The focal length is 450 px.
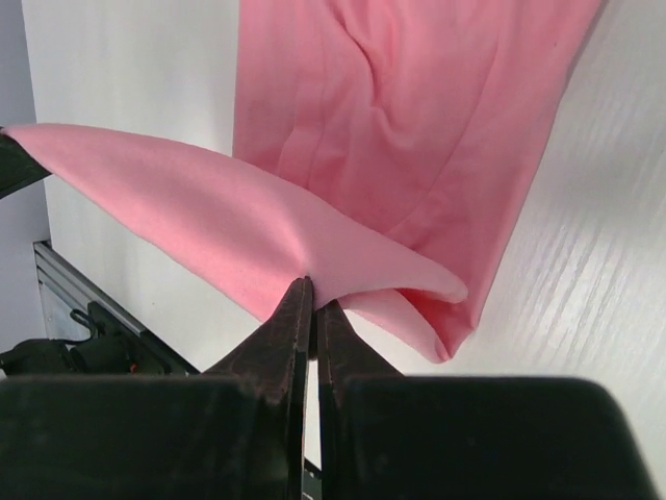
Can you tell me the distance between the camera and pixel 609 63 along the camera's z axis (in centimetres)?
20.6

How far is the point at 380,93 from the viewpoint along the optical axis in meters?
0.281

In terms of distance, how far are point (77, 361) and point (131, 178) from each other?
0.451 m

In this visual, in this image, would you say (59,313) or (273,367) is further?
(59,313)

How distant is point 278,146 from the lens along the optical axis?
0.343 m

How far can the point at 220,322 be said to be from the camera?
455mm

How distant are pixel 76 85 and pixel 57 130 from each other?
375 mm

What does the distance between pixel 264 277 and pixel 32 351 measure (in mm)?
488

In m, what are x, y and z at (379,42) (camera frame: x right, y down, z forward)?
(0.028, -0.126, 0.274)

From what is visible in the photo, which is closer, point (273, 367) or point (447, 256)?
point (273, 367)

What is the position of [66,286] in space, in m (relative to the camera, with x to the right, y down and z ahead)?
(-0.429, 0.059, 0.710)

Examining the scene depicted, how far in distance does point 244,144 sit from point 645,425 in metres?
0.322

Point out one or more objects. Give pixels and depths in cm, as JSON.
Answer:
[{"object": "pink shirt", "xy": [225, 224], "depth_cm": 17.1}]

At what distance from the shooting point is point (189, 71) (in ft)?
1.284

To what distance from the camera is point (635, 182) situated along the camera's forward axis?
0.693ft

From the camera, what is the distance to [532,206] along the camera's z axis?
0.793 feet

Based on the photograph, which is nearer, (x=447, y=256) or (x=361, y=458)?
(x=361, y=458)

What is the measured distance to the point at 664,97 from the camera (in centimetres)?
19.7
